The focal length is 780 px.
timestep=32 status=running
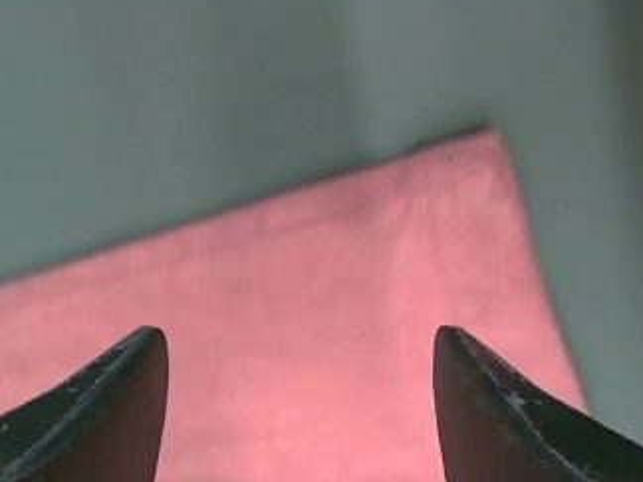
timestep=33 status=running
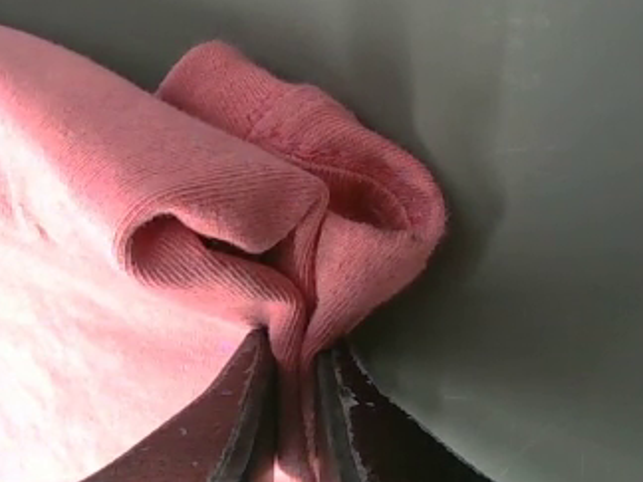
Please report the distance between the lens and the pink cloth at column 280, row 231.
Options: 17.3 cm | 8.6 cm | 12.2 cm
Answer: 12.2 cm
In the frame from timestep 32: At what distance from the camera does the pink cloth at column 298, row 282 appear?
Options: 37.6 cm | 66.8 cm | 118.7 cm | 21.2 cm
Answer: 21.2 cm
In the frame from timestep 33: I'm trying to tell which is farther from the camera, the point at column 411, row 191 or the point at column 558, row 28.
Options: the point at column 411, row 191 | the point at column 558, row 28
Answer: the point at column 411, row 191
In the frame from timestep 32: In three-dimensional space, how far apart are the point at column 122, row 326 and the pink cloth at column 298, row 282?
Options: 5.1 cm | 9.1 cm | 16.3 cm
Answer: 5.1 cm
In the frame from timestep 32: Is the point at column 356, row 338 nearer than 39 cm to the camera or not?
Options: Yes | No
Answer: Yes
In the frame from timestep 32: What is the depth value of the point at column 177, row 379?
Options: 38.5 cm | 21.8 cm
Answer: 21.8 cm
